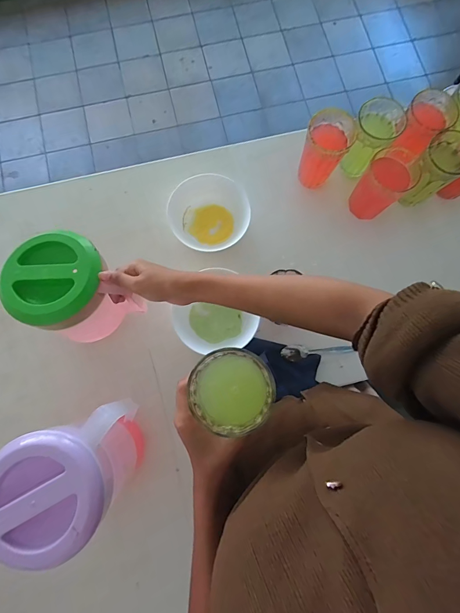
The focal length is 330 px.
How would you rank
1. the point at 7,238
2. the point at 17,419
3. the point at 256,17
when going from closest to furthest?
the point at 17,419, the point at 7,238, the point at 256,17

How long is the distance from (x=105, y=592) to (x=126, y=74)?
6.573 feet

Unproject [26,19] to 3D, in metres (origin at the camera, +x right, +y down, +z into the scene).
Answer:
(-1.097, -1.549, 1.737)

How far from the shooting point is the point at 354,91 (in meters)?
1.686

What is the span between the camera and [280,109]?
167.0 cm

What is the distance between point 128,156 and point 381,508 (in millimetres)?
1690

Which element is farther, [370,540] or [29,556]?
[29,556]

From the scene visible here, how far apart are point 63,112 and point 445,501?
200.6cm

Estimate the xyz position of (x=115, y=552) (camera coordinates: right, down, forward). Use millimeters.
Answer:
(-189, 407, 548)

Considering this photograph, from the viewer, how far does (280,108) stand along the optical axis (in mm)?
1670

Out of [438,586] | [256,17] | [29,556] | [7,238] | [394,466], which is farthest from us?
[256,17]

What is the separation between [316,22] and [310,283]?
210.8 centimetres

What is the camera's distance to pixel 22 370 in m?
0.572

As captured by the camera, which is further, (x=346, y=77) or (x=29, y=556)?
(x=346, y=77)

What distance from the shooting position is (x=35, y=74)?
5.421 ft

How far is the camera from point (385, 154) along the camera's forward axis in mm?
564

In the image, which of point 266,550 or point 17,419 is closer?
point 266,550

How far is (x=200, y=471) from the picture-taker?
370mm

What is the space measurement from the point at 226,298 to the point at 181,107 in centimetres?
155.2

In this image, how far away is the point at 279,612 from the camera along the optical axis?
0.197m

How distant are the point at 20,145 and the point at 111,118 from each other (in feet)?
1.495

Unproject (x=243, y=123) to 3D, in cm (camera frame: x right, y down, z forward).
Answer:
(6.7, -91.6, 163.6)

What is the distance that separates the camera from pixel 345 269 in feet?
2.539
